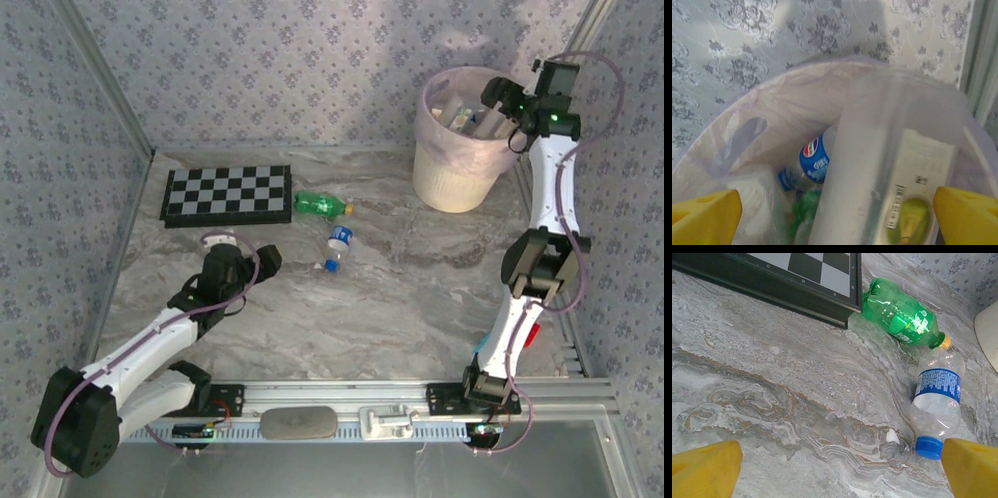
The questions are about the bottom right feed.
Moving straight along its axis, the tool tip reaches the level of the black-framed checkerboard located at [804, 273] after 190 millimeters.
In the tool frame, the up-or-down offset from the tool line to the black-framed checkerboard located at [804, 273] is 79 millimeters up.
